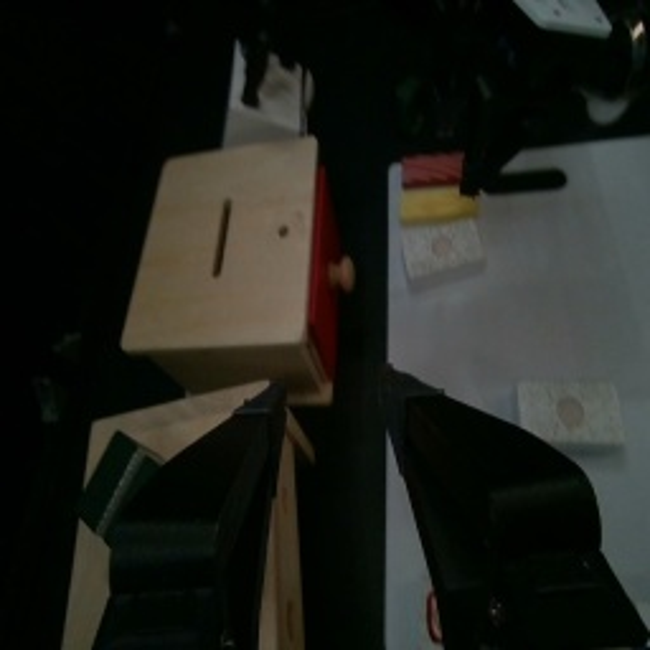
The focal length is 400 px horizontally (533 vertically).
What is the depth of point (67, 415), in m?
0.405
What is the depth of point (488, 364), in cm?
33.8
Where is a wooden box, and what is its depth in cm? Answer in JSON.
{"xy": [239, 275], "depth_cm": 29.7}
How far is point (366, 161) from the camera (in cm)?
43.6
